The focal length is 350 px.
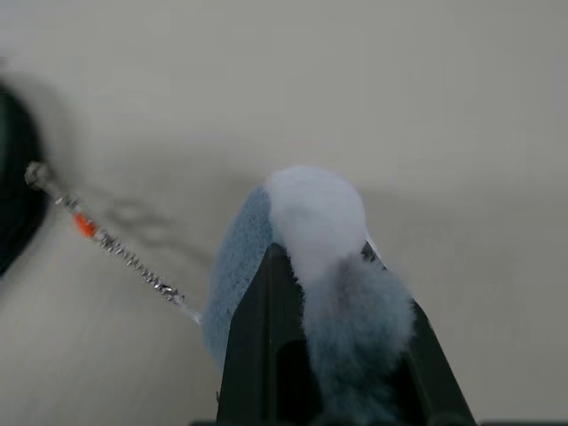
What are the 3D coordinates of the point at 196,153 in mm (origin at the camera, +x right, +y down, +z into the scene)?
(-39, -28, 165)

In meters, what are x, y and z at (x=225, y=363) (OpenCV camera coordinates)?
(-0.009, 0.027, 0.061)

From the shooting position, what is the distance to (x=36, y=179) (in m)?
0.16

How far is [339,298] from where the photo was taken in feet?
0.21

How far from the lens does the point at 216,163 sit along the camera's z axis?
0.16 meters

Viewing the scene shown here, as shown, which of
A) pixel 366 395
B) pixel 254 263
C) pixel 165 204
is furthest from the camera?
pixel 165 204

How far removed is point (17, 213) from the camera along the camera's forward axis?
0.487 feet

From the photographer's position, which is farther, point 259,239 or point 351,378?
point 259,239

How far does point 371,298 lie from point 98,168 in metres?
0.14

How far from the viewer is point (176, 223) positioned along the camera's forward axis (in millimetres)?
151

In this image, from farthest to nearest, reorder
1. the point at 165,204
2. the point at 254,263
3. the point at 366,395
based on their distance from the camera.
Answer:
the point at 165,204
the point at 254,263
the point at 366,395

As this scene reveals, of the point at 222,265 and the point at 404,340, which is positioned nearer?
the point at 404,340

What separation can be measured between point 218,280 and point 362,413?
63mm

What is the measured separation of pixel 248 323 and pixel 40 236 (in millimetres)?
129

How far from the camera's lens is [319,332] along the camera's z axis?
0.06 metres

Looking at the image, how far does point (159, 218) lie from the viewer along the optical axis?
0.497ft

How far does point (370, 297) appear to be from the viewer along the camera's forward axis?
62mm

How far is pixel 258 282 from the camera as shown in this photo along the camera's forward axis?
2.85 inches

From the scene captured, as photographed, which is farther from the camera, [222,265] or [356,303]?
[222,265]

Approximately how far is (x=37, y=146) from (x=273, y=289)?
0.15 m

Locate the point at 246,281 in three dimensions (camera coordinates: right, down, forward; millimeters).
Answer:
(-8, 18, 91)

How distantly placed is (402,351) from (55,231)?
0.15 meters
